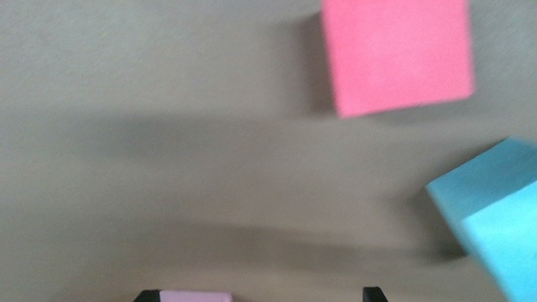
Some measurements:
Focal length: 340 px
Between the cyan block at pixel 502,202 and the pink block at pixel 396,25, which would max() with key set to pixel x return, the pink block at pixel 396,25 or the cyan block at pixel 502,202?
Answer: the cyan block
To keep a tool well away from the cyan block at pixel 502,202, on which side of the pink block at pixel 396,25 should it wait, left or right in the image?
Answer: left
